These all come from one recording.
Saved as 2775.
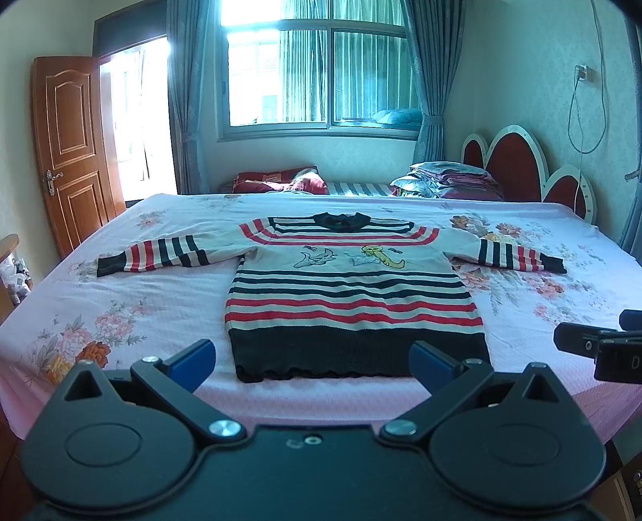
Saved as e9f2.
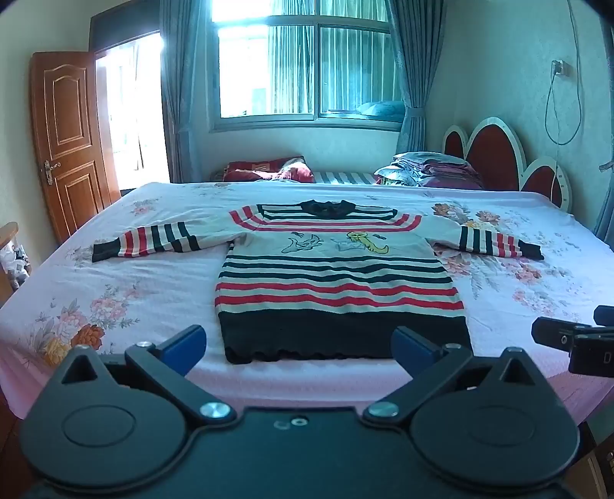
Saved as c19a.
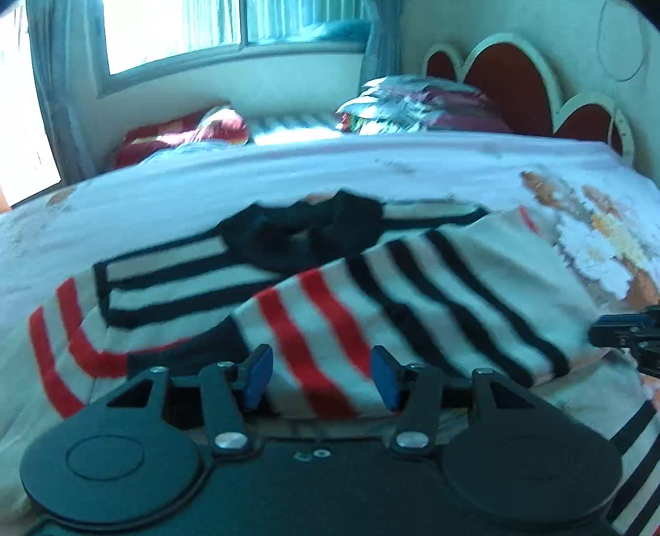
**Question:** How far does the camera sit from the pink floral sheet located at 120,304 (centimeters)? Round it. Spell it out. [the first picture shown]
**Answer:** Forty-six centimetres

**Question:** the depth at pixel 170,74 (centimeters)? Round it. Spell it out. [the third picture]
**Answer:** One hundred twenty-five centimetres

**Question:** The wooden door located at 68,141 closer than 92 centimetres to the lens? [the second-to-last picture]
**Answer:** No

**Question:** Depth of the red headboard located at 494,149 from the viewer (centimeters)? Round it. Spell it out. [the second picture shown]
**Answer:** One hundred forty-eight centimetres

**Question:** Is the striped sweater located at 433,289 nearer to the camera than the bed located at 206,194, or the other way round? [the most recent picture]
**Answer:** The striped sweater

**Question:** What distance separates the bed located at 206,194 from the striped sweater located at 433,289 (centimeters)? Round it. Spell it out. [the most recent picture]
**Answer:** Twenty-six centimetres

